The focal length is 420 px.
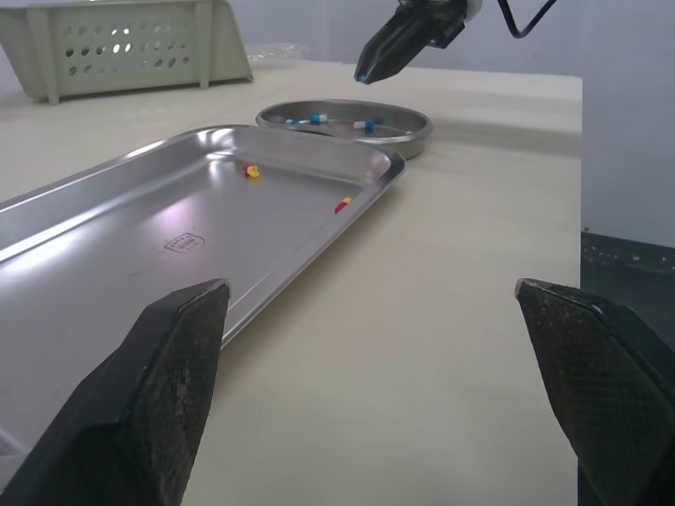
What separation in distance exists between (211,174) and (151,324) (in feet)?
0.956

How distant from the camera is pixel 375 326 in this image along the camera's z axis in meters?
0.191

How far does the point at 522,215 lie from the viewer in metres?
0.271

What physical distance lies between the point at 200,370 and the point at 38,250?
231 millimetres

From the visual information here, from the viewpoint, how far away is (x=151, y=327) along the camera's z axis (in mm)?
70

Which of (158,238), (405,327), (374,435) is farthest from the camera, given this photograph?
(158,238)

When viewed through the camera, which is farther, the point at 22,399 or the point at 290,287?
the point at 290,287

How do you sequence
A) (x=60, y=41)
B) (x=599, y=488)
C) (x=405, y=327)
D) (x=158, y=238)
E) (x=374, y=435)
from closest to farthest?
1. (x=599, y=488)
2. (x=374, y=435)
3. (x=405, y=327)
4. (x=158, y=238)
5. (x=60, y=41)

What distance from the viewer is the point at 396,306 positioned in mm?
202

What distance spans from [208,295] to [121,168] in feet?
0.881

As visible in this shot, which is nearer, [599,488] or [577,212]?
[599,488]

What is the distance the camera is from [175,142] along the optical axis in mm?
346

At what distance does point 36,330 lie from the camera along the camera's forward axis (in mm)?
192

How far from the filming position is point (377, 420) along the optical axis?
0.151m

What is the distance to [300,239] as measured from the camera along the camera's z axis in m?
0.254

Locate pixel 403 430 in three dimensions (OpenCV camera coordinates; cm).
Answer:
(2.1, 6.4, 14.7)

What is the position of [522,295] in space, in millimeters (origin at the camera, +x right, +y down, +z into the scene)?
(44, 11, 101)

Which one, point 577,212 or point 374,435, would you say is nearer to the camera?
point 374,435

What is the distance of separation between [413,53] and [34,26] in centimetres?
47.7

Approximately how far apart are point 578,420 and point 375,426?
0.278ft

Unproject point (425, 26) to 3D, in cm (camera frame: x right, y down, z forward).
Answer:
(6.7, -18.3, 33.8)

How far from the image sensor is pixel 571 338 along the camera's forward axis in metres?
0.080

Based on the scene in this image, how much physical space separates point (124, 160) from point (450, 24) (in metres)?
0.282
